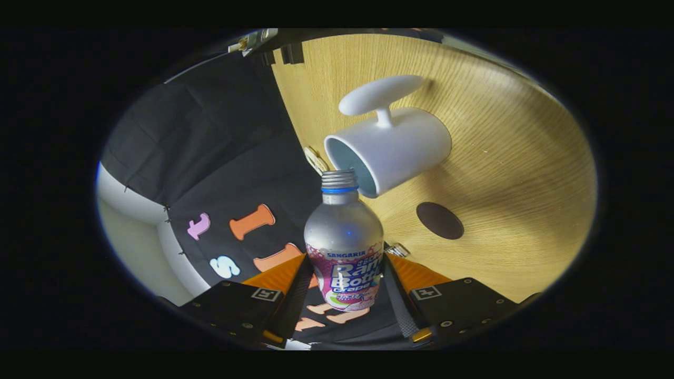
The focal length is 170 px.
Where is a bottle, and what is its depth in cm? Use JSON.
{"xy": [343, 228], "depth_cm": 10.6}
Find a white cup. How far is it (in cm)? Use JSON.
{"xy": [396, 143], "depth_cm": 10.5}
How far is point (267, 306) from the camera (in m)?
0.060
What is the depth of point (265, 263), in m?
0.736
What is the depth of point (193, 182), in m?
0.748
